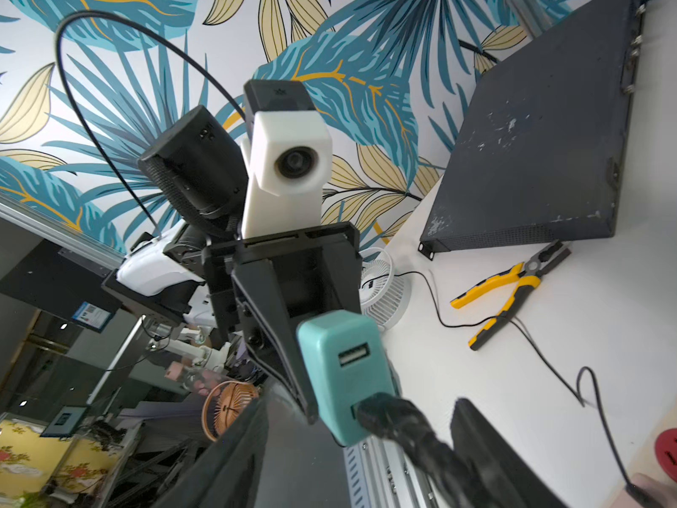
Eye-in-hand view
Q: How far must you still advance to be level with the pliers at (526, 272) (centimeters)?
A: The along-axis distance from the fingertips to the pliers at (526, 272) works out to 26.8 centimeters.
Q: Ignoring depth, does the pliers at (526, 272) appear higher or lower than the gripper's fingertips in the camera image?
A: In the camera image, the pliers at (526, 272) appears higher than the gripper's fingertips.
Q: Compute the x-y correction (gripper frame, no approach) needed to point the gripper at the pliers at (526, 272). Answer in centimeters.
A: To center the pliers at (526, 272) on the tool axis, the gripper moves 22.3 centimeters right and 10.7 centimeters down.
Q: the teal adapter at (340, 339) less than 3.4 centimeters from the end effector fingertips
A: yes
